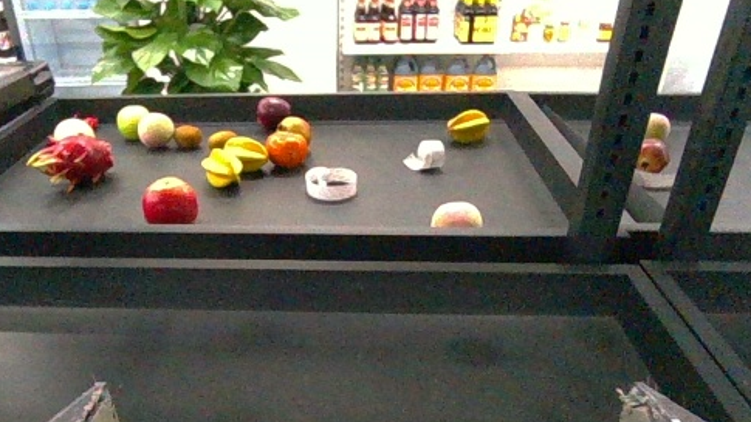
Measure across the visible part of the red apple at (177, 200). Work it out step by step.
Actual size ≈ 9.2 cm
Edges: (143, 200), (197, 200)
Size in the image = 197 - 143 = 54 px
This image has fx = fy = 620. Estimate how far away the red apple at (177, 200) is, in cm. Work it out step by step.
Distance = focal length * actual size / size in the image = 620 * 9.2 / 54 = 105.6 cm
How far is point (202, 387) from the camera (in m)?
0.733
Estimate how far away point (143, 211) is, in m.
1.081
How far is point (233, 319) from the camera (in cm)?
84.4
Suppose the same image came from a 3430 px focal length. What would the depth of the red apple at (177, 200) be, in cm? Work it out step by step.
Distance = focal length * actual size / size in the image = 3430 * 9.2 / 54 = 584.4 cm
